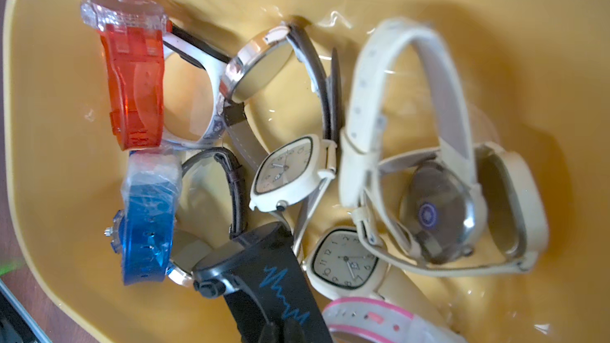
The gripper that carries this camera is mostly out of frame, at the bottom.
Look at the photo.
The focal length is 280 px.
Operator: In this image, is the black watch at (258, 263) less than 11mm from the tips of the fingers?
[A] Yes [B] No
Robot: [B] No
